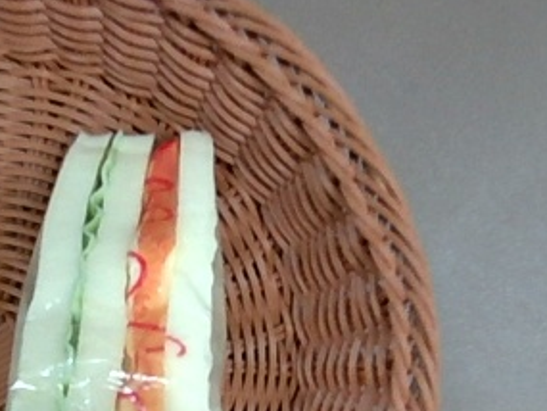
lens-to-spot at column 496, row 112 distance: 30.6 cm.
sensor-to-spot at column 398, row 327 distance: 23.2 cm.
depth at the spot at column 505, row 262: 30.5 cm.
